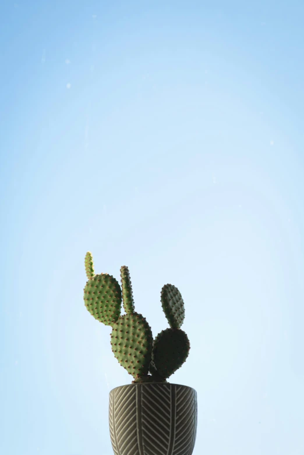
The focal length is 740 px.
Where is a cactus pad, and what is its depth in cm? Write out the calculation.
Position in the image: (133, 343)
Opposite edges: (128, 314), (138, 377)
Size in the image = √((138 − 128)² + (377 − 314)²) = 64 px
Real size ≈ 8.7 cm
Depth = focal length × real size ÷ size in the image = 740 × 8.7 ÷ 64 = 100.6 cm
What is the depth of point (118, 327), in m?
1.022
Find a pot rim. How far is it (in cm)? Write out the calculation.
Position in the image: (152, 383)
Opposite edges: (109, 391), (192, 387)
Size in the image = √((192 − 109)² + (391 − 387)²) = 83 px
Real size ≈ 10.8 cm
Depth = focal length × real size ÷ size in the image = 740 × 10.8 ÷ 83 = 96.3 cm
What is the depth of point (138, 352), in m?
0.992
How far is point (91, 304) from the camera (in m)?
1.046
